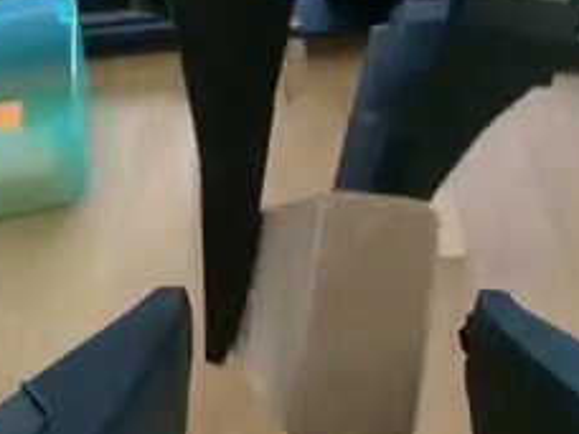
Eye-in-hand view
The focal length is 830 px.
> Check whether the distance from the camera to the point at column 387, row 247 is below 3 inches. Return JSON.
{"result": false}
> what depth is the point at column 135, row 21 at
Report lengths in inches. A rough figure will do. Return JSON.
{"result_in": 22}
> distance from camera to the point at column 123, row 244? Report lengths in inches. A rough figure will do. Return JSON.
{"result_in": 18}
